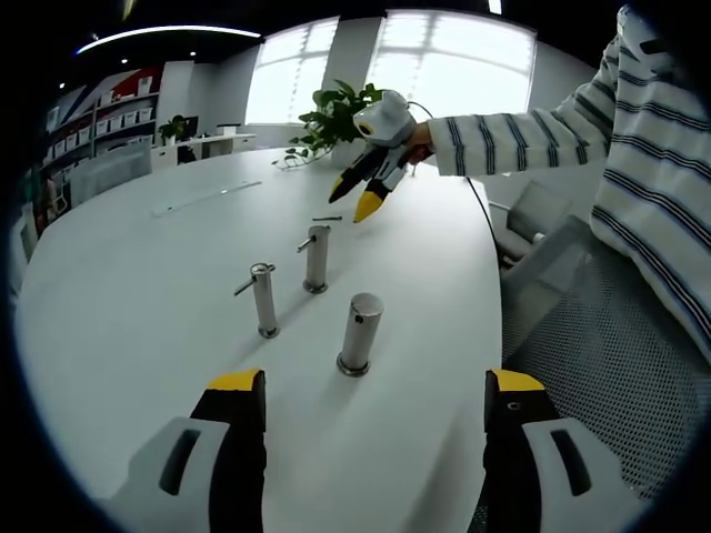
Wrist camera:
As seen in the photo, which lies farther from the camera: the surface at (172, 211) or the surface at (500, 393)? The surface at (172, 211)
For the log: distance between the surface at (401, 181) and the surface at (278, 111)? Roughly 321.8 centimeters
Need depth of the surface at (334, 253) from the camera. Roughly 30.1 centimeters
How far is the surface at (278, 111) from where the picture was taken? Roughly 274.7 centimeters
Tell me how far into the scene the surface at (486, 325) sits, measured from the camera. Roughly 23.8 centimeters
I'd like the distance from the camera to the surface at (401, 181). Roughly 82.4 centimeters
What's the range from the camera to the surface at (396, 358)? Roughly 18.4 centimeters
